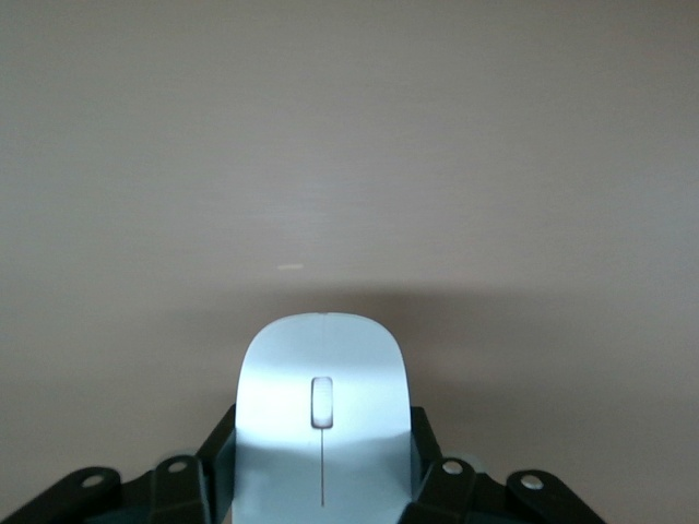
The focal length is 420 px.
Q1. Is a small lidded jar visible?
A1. no

